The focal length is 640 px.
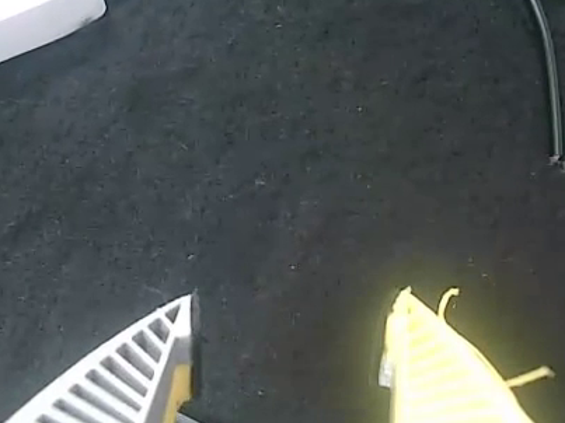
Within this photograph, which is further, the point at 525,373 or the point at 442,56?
the point at 442,56

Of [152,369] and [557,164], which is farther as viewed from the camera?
[557,164]

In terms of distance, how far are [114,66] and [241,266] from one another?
75 millimetres

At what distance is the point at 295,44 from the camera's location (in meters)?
0.195

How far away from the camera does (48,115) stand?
0.626ft

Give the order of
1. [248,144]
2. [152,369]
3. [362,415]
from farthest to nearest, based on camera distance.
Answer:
[248,144] > [362,415] > [152,369]

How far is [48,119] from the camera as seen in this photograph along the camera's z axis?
19.0 cm

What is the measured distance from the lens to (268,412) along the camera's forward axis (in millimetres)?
164

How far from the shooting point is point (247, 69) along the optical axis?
19.3cm

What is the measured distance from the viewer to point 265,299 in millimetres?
172

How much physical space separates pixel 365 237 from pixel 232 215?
0.038 m

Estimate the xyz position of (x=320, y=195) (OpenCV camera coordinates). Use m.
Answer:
(0.011, -0.005, 0.180)

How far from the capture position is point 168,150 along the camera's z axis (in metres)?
0.186

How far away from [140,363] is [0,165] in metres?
0.108

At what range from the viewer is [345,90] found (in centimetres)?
18.9

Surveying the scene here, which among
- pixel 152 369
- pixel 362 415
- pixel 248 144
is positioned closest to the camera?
pixel 152 369

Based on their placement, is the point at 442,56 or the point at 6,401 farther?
the point at 442,56

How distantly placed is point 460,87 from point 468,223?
0.041 m

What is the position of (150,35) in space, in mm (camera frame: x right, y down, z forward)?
(-41, -54, 197)

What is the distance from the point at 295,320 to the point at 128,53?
0.096m

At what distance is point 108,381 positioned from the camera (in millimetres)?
99

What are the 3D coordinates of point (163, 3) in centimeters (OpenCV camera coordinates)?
(-3.7, -6.5, 20.1)

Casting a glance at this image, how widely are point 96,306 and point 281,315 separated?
0.167ft
